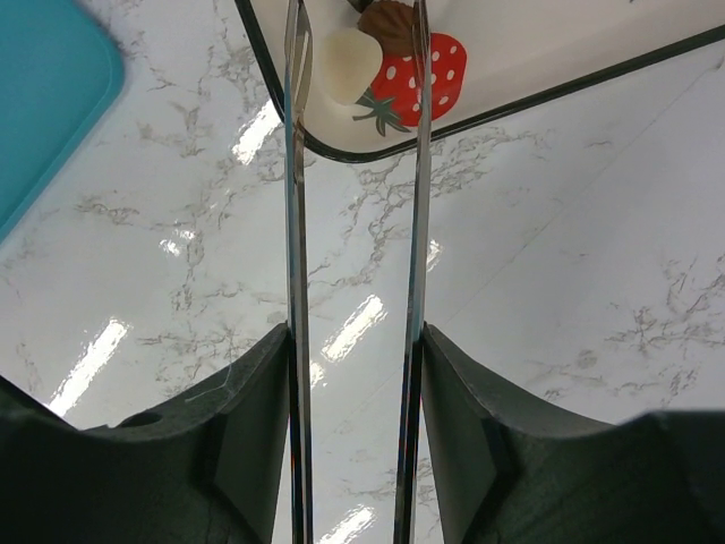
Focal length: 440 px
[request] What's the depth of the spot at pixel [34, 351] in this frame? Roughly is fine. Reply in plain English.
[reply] It's roughly 299 millimeters from the lens.
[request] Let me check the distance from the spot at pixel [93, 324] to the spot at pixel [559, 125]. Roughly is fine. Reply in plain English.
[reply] roughly 309 millimeters
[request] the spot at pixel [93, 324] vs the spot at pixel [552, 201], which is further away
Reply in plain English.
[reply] The spot at pixel [93, 324] is the farther one.
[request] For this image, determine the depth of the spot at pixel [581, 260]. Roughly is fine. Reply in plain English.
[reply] Approximately 256 millimeters.
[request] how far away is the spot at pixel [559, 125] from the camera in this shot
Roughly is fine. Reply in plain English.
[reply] The camera is 236 millimeters from the spot at pixel [559, 125].
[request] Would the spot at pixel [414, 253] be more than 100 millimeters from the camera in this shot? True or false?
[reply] true
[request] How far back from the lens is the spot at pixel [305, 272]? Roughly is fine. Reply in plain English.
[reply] The depth is 268 millimeters.
